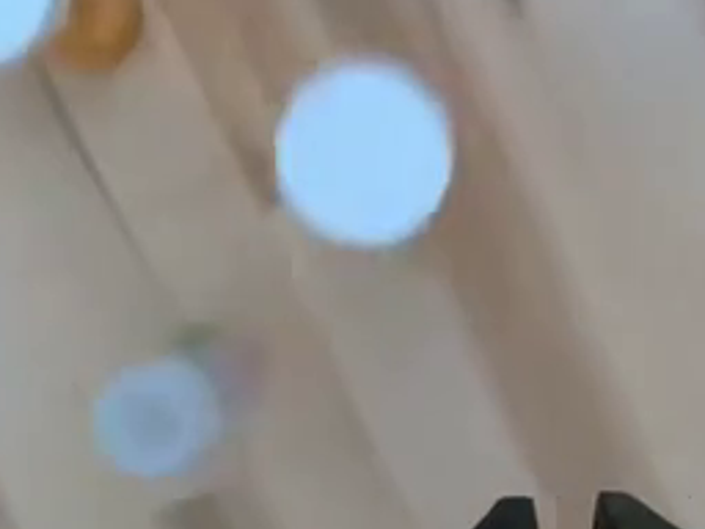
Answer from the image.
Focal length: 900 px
Prompt: would the round white cap located at column 158, row 406 be more than 0.02 m across
Answer yes or no.
Response: yes

